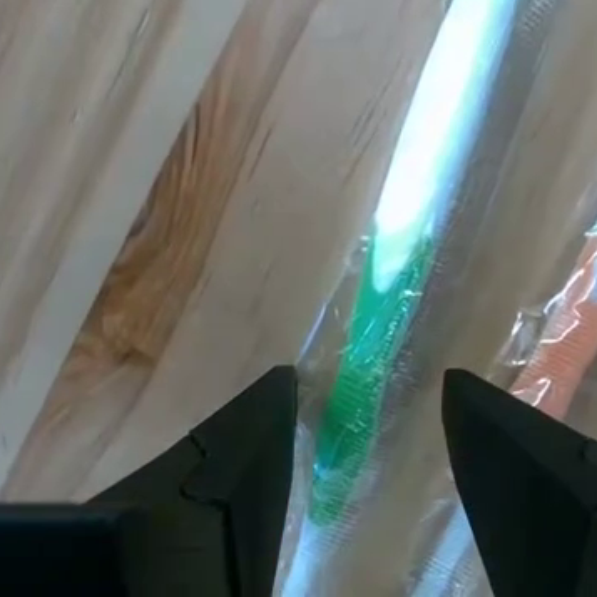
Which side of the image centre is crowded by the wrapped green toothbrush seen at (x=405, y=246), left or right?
right
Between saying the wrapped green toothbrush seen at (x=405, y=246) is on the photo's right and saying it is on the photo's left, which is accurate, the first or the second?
the first
